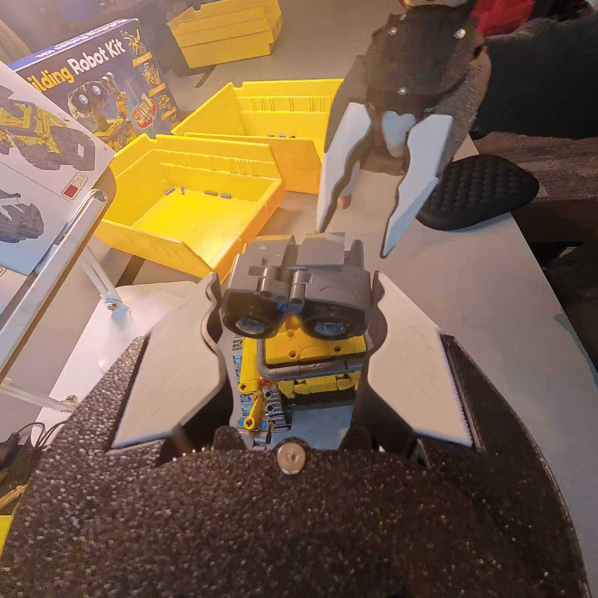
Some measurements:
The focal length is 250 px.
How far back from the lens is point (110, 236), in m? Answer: 0.398 m
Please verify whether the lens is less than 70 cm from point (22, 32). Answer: yes
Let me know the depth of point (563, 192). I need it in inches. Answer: 51.3 in
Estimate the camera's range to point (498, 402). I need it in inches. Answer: 2.7 in
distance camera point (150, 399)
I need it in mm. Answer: 67 mm
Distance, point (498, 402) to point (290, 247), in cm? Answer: 10.9 cm
